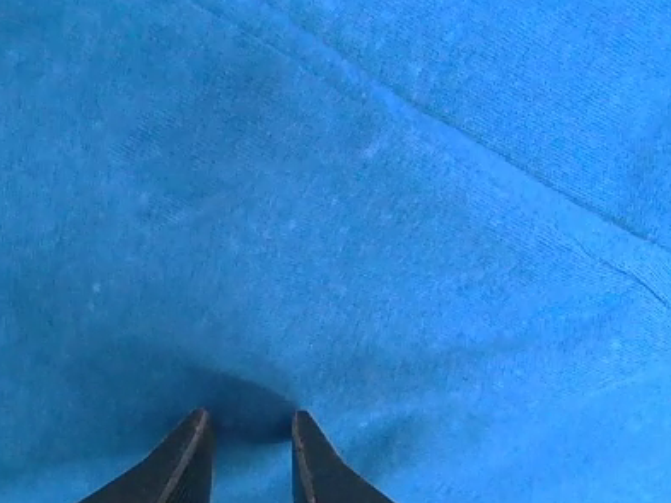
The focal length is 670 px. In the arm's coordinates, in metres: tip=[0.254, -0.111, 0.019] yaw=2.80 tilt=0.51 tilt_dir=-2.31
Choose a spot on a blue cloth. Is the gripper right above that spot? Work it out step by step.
Blue cloth: pixel (463, 190)
Where the gripper would land: (244, 417)
Error right in the image ~ 0.048 m
Error up in the image ~ 0.050 m
Image right, in the arm's axes = (cos(yaw), sin(yaw)) = (cos(2.80), sin(2.80)) = (-0.942, 0.335)
Image up, in the arm's axes = (-sin(yaw), cos(yaw)) = (-0.335, -0.942)
Move = error right * image right + error up * image up = 0.048 * (-0.942, 0.335) + 0.050 * (-0.335, -0.942) = (-0.062, -0.031) m
Target = tip + move = (0.254, -0.111) + (-0.062, -0.031) = (0.192, -0.142) m
Distance to move = sqrt((-0.062)**2 + (-0.031)**2) = 0.069 m
Lined up (within 0.02 m)? 0.069 >= 0.02, so no
